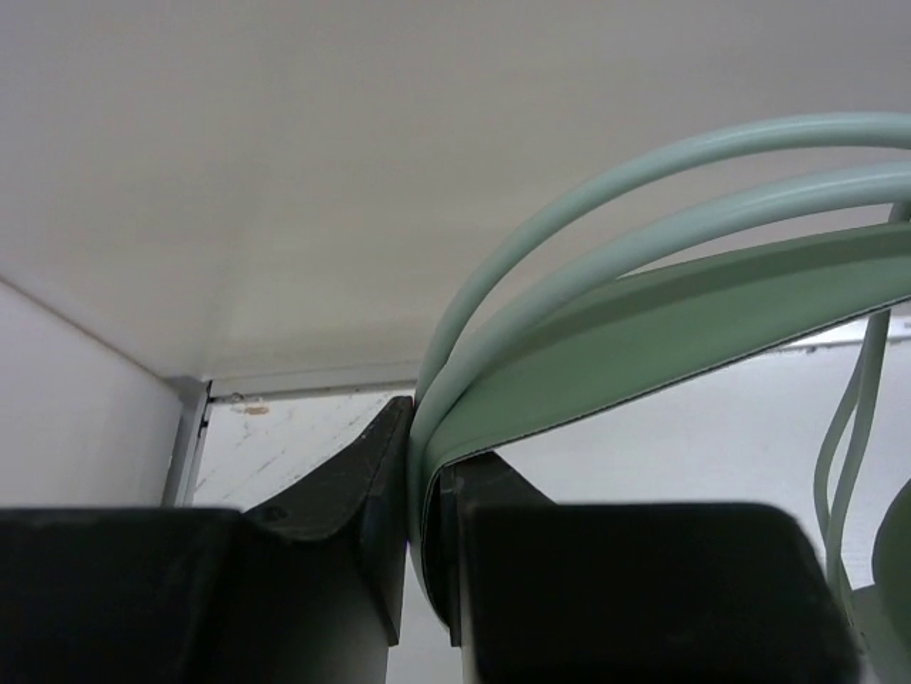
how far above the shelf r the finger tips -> 36.3 cm
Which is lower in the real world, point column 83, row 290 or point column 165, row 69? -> point column 83, row 290
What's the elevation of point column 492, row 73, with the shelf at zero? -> 30.5 cm
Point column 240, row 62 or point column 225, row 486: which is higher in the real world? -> point column 240, row 62
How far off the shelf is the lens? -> 49.8 cm
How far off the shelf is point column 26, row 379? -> 14.4 cm
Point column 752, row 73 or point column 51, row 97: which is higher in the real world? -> point column 51, row 97
